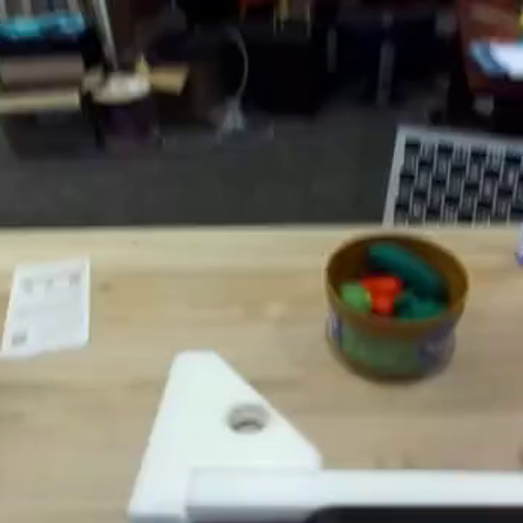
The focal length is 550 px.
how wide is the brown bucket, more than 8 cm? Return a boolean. true
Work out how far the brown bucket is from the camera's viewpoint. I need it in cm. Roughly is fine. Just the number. 51
